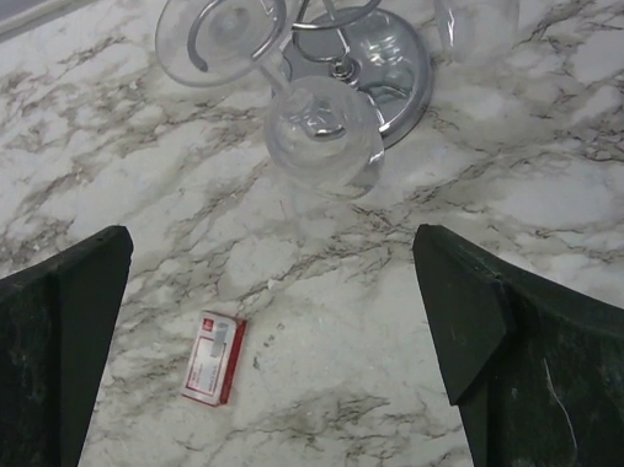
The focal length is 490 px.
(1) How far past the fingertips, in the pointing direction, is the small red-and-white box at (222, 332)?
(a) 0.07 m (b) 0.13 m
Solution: (a)
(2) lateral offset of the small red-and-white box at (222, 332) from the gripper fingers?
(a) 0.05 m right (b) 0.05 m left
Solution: (b)
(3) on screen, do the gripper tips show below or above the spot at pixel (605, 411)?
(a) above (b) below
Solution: (a)
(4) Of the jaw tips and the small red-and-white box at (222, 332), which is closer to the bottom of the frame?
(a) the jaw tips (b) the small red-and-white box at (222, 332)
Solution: (b)
